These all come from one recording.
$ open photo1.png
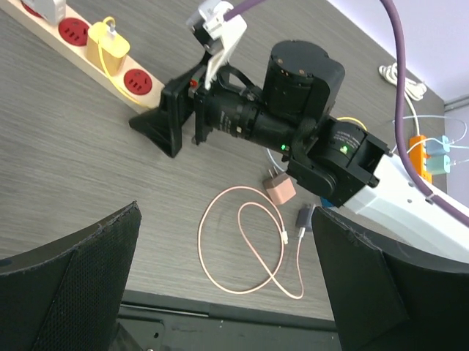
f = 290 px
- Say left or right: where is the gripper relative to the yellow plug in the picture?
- right
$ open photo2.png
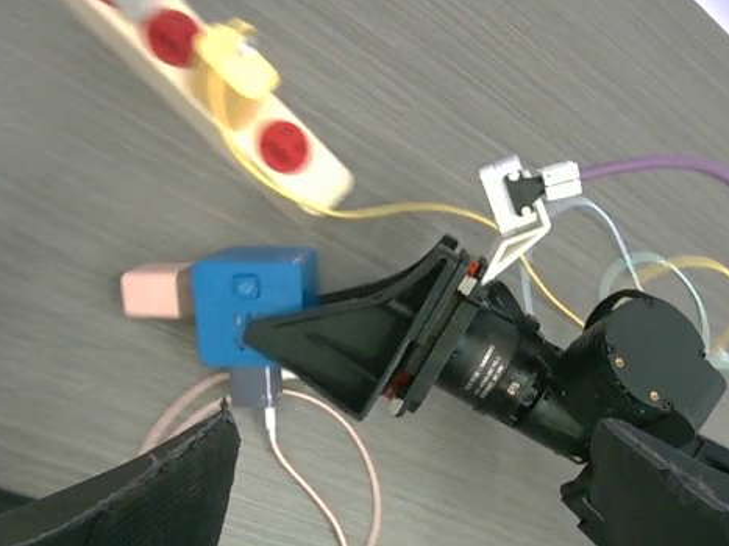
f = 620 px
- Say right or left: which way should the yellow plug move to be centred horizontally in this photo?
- right
